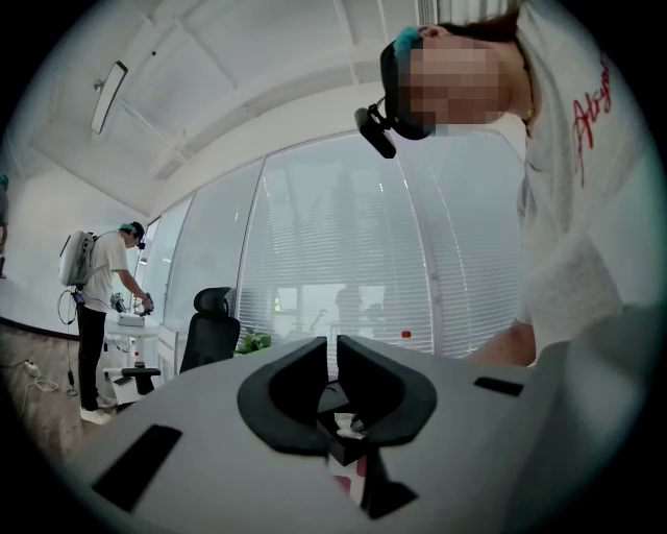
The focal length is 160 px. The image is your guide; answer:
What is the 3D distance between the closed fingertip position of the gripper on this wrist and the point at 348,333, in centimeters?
66.2

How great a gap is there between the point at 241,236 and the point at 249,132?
160.4cm

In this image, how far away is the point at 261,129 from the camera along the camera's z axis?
145.4 cm

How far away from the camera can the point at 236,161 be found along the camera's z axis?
138.5cm

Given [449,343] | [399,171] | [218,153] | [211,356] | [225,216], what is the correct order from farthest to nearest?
[218,153], [225,216], [399,171], [211,356], [449,343]

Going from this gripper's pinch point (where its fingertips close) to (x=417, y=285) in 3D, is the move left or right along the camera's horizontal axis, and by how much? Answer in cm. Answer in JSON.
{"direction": "right", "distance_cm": 38.8}

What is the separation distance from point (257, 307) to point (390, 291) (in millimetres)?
746

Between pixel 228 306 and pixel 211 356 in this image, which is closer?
pixel 211 356

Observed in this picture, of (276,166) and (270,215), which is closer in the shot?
(270,215)

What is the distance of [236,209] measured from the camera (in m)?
1.135

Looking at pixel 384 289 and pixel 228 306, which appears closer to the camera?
pixel 384 289

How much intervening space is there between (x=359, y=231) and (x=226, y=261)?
3.083 ft

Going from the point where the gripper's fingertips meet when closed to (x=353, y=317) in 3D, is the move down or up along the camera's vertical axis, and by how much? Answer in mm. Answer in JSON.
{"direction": "down", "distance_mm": 203}

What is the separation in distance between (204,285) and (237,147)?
1.668 metres

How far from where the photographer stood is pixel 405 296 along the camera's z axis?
26.98 inches

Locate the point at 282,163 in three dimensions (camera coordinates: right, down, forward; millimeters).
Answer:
(-417, -840, 1151)

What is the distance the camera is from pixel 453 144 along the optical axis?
0.820m

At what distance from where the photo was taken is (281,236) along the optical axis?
3.118 feet

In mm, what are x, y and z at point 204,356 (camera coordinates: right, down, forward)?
(-709, 512, 653)

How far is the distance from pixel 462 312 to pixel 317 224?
88.4 centimetres

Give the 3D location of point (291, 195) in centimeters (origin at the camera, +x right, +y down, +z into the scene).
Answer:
(-28.9, -47.3, 102.0)

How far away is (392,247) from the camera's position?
0.762 meters

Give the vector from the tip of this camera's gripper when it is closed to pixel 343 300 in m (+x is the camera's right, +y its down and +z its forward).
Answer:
(0.043, 0.129, 0.648)

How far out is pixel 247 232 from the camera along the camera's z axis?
1.031 meters

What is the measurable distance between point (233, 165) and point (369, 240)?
167.0 centimetres

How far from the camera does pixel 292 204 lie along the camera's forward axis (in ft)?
3.266

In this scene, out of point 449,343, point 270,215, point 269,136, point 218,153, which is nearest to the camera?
point 449,343
